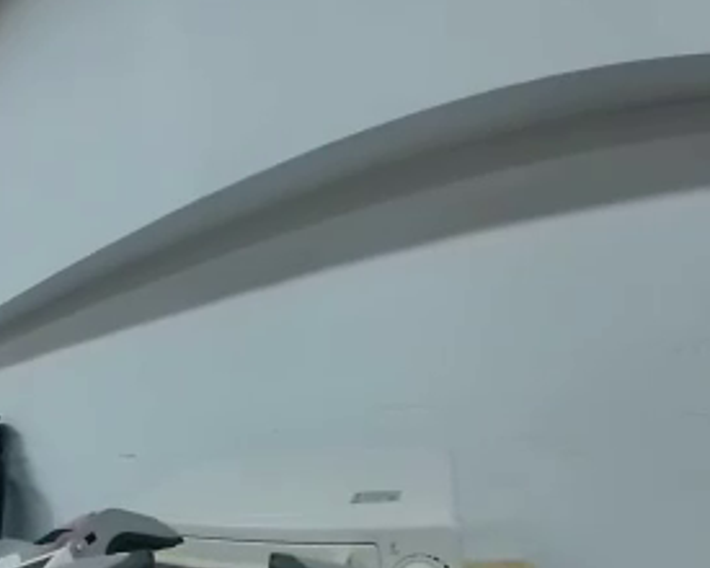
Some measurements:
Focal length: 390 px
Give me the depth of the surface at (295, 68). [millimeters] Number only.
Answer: 677
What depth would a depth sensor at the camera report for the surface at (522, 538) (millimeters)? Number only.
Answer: 640
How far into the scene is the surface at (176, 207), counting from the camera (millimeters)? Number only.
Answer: 699
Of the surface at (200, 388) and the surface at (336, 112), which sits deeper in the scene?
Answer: surface at (200, 388)
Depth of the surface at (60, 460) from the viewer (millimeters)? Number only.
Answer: 902
